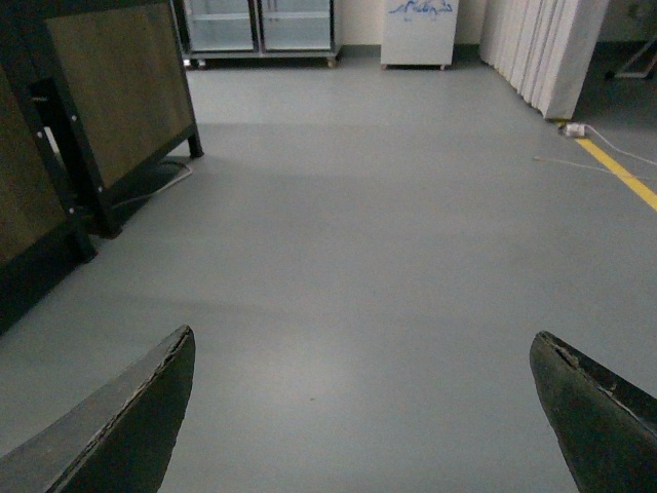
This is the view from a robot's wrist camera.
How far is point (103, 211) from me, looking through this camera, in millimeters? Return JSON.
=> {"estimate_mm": 1161}
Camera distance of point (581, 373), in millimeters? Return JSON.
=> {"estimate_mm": 82}
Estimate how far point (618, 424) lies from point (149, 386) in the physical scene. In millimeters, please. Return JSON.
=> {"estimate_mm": 86}
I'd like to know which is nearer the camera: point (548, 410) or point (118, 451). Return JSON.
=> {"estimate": "point (118, 451)"}
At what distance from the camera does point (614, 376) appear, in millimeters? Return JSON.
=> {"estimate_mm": 80}
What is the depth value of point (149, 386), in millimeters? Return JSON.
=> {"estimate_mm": 76}
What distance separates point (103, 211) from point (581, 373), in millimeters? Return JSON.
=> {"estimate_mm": 1292}
